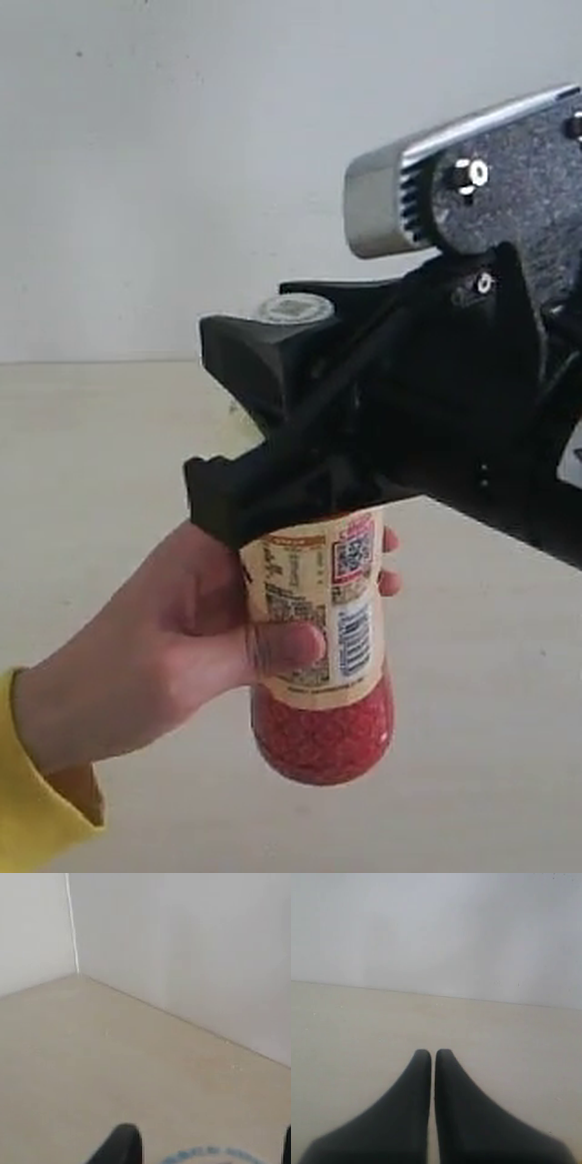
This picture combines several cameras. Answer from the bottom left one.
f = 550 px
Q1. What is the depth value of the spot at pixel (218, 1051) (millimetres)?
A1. 720

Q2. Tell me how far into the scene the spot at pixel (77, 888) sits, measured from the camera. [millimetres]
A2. 925

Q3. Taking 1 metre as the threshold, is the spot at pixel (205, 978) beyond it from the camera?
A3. no

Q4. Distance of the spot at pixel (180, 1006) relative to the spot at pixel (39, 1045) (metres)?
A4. 0.210

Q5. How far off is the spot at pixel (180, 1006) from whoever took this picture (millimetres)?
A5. 825

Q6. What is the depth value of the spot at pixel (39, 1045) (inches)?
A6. 30.0

